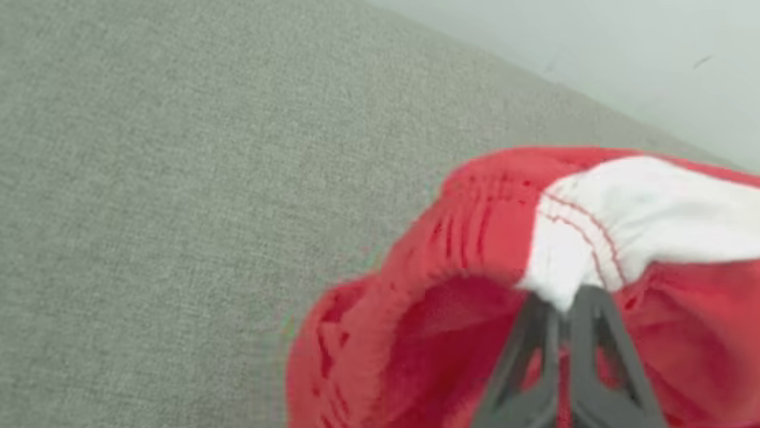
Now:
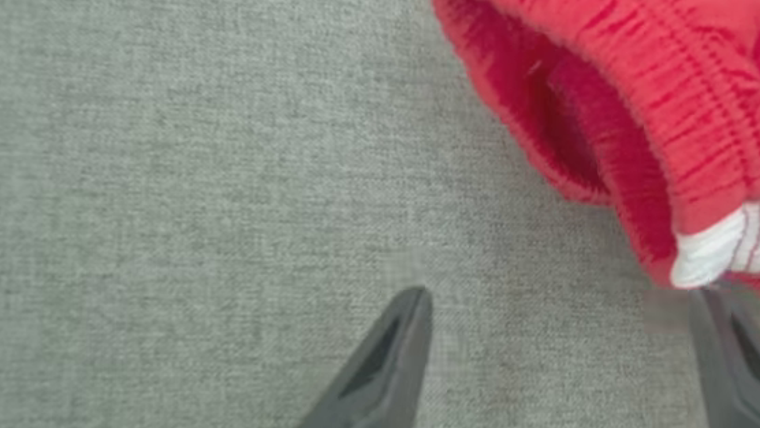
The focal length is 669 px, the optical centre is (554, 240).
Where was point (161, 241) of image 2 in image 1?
out of view
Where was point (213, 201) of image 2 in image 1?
out of view
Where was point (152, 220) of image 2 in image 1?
out of view
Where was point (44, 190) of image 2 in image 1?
out of view
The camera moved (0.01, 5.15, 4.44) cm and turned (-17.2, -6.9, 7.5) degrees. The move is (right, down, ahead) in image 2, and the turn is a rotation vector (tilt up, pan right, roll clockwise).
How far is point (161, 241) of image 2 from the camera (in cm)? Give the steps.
Same point in image 1: out of view, so can't triangulate
Estimated depth ≈ 13.0 cm
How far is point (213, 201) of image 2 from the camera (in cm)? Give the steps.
Same point in image 1: out of view, so can't triangulate
Estimated depth ≈ 13.6 cm
